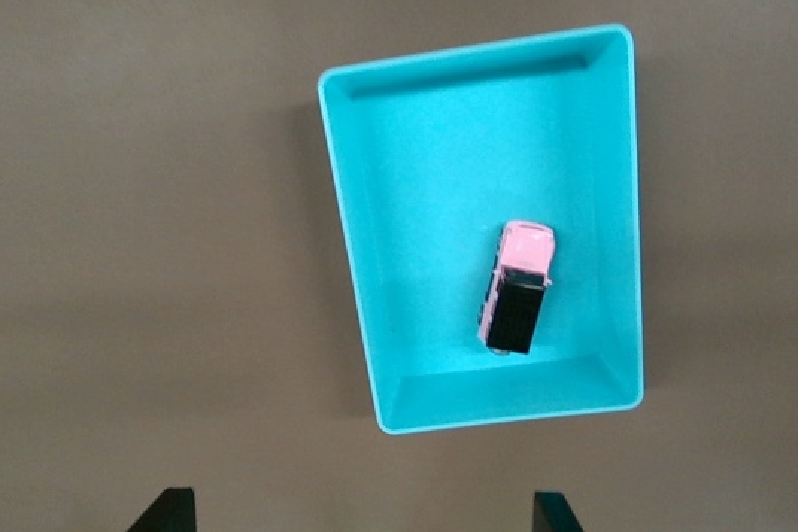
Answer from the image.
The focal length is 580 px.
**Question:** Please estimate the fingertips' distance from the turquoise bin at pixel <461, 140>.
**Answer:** about 17.3 in

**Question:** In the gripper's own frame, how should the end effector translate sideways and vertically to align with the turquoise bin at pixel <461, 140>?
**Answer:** 2.6 in to the right / 6.3 in up

